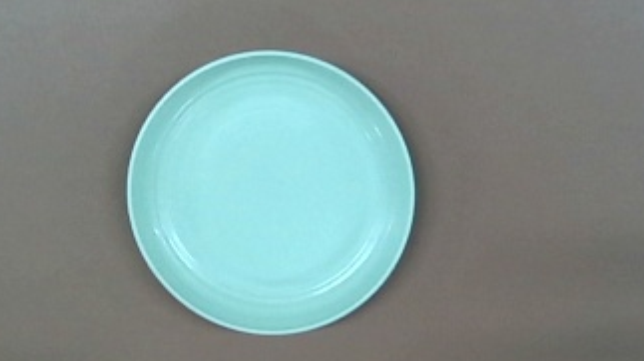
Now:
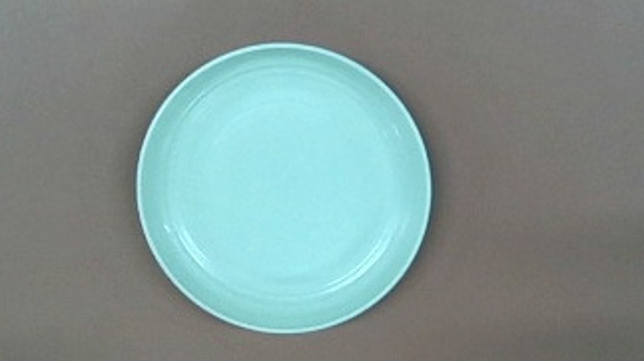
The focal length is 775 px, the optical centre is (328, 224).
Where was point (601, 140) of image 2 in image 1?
[580, 140]
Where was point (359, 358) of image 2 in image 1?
[349, 358]
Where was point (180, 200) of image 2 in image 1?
[170, 206]
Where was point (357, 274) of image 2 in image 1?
[345, 275]
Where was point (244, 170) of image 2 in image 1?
[232, 175]
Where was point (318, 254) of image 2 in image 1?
[306, 256]
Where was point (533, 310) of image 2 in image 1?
[518, 308]
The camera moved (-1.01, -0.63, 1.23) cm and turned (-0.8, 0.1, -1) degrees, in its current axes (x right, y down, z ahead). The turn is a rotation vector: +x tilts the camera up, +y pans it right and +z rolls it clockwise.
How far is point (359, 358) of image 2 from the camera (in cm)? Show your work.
Same point in image 1: (349, 358)
Lens distortion: small
Without the rotation = (349, 358) rotated by (0.8, -0.1, 1) degrees = (345, 347)
Disparity in x = 345 − 359 = -14 px
Pixels from centre = 345 − 328 = 17 px
Depth = (focal length × move right − pixels from centre × move ahead) / disparity = (775 × (-1.01) − 17 × 1.23) / (-14) = (-782.75 − 20.91) / (-14) = -803.66 / (-14) = 57.4 cm
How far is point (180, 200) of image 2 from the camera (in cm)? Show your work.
Same point in image 1: (170, 206)
Lens distortion: small
Without the rotation = (170, 206) rotated by (0.8, -0.1, 1) degrees = (169, 192)
Disparity in x = 169 − 180 = -11 px
Pixels from centre = 169 − 328 = -159 px
Depth = (focal length × move right − pixels from centre × move ahead) / disparity = (775 × (-1.01) − (-159) × 1.23) / (-11) = (-782.75 − (-195.57)) / (-11) = -587.18 / (-11) = 53.4 cm
